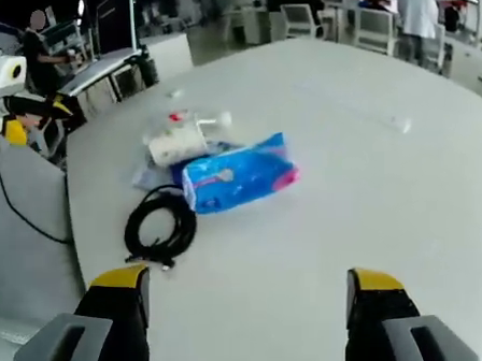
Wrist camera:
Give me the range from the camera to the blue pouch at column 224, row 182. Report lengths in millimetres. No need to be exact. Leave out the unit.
282
